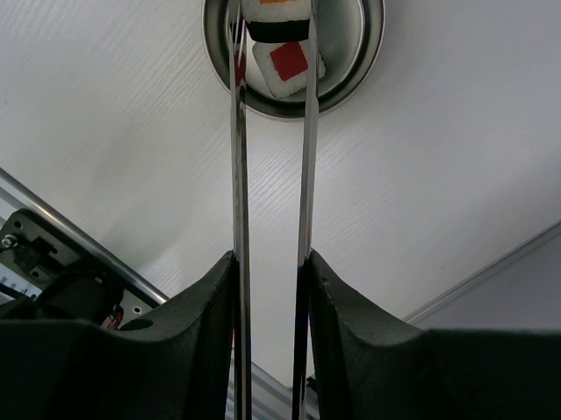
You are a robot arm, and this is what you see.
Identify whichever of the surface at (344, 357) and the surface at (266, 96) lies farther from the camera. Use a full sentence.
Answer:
Depth comparison of the surface at (344, 357) and the surface at (266, 96): the farther is the surface at (266, 96).
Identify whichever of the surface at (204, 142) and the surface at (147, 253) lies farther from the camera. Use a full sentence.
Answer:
Depth comparison of the surface at (204, 142) and the surface at (147, 253): the farther is the surface at (147, 253).
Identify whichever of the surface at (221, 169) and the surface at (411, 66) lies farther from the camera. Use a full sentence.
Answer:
Depth comparison of the surface at (221, 169) and the surface at (411, 66): the farther is the surface at (221, 169).
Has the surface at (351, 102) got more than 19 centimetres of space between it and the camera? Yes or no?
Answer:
yes
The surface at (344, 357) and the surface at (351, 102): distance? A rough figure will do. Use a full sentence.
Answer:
Measured point to point, the surface at (344, 357) and the surface at (351, 102) are 23 centimetres apart.
